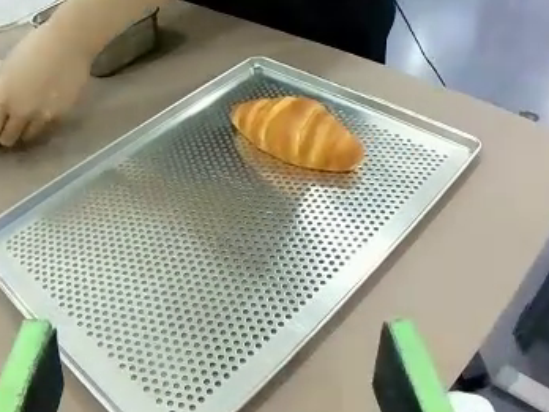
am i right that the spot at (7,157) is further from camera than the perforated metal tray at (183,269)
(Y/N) Y
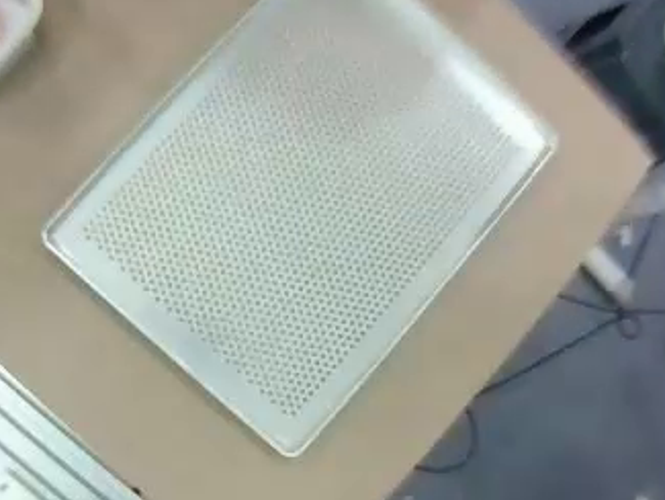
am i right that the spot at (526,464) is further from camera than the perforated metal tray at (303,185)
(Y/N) Y
